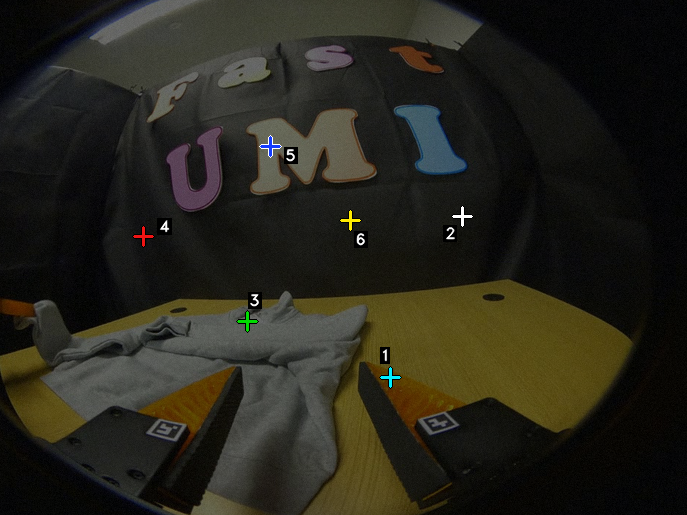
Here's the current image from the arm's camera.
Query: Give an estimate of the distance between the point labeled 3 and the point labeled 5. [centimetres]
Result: 57.1cm.
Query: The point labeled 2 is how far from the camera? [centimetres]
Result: 60.7cm.
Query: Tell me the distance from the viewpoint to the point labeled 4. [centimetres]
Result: 70.2cm.
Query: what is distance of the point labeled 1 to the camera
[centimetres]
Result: 12.0cm.
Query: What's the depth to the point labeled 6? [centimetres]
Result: 63.6cm.
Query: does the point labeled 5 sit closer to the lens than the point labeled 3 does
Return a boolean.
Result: False
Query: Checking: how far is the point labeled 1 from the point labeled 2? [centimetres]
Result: 61.6cm.
